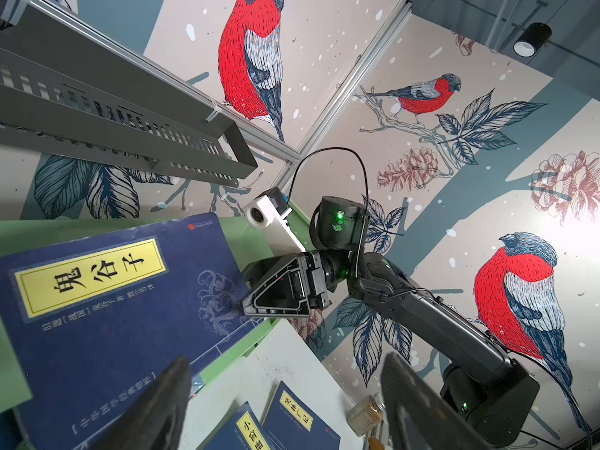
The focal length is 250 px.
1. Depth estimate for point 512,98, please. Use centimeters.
In this image, the depth of point 512,98 is roughly 65.9 centimeters.
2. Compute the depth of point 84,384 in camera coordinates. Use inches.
The camera sees point 84,384 at a depth of 6.2 inches.
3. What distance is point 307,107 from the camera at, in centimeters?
The depth of point 307,107 is 77.2 centimeters.
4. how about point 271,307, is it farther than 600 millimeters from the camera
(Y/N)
N
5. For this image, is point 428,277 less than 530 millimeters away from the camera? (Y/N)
N
